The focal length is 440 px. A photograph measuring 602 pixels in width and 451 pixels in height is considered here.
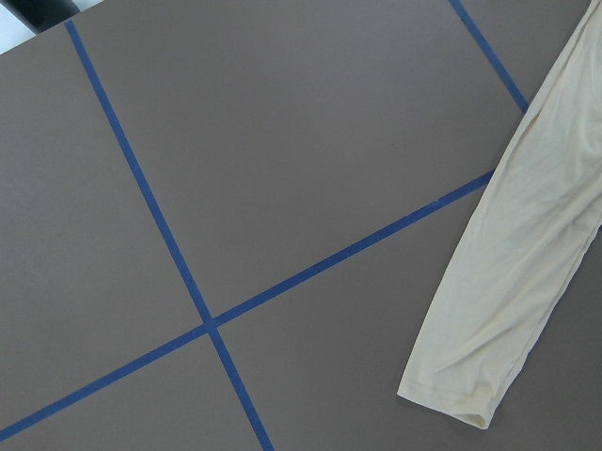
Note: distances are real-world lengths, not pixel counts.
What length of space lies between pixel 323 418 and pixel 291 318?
10.1 cm

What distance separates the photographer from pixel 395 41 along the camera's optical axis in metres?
0.48

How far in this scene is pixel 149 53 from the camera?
501mm

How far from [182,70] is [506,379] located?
46.8cm

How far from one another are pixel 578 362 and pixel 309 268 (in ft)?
0.91

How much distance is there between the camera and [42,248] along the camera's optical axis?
47.2cm

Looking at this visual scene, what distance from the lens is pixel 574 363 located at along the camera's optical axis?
423 millimetres

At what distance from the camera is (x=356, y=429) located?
42.5 centimetres

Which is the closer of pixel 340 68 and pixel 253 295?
pixel 253 295

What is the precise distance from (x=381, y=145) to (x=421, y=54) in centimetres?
11.3

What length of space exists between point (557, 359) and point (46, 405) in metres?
0.51

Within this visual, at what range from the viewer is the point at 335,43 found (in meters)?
0.49

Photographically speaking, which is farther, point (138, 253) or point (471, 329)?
point (138, 253)

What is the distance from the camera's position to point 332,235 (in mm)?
456

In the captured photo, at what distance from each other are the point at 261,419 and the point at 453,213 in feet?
0.93

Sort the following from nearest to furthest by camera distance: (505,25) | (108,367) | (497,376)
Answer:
(497,376) → (108,367) → (505,25)

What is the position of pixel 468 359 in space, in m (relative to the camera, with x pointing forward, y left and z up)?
(0.424, -0.162, -0.127)

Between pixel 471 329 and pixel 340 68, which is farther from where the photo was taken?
pixel 340 68

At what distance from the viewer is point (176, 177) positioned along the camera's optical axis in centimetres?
47.6

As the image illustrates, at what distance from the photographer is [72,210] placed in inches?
18.77

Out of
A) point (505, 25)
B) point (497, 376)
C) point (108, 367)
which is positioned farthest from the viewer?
point (505, 25)

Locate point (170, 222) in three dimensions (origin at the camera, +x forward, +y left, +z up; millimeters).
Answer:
(468, 140, 6)

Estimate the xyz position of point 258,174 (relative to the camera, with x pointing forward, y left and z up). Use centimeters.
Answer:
(47.1, 4.7, 5.8)
